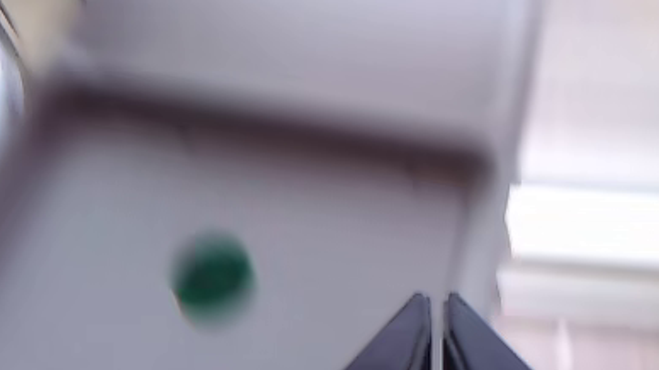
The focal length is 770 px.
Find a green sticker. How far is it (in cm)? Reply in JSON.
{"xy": [214, 272], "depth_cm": 33.8}
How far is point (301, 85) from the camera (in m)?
0.389
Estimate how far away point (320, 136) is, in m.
0.378
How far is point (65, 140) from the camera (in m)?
0.381
